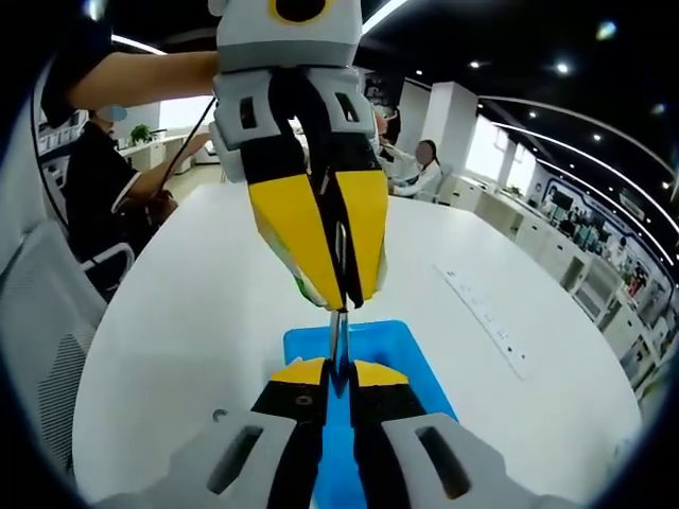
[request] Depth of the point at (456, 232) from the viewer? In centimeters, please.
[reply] Roughly 65.4 cm
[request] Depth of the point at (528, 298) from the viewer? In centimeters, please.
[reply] Roughly 40.6 cm
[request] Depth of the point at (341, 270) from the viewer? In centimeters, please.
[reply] Roughly 7.8 cm
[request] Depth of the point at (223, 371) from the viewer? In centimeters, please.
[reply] Roughly 18.0 cm
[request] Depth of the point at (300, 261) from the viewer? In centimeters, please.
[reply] Roughly 6.8 cm
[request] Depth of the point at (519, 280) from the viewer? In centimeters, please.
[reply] Roughly 47.4 cm
